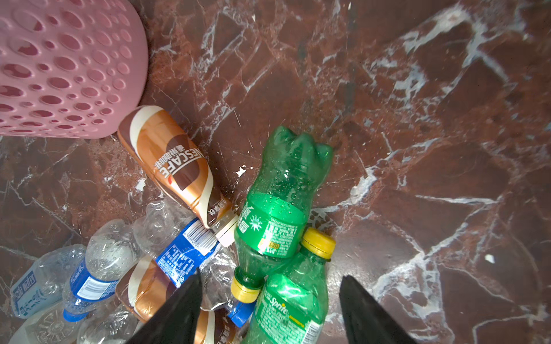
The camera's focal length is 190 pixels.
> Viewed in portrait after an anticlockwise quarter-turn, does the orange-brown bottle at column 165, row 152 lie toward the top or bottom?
Bottom
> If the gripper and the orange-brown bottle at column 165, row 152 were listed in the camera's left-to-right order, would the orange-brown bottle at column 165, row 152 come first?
Yes
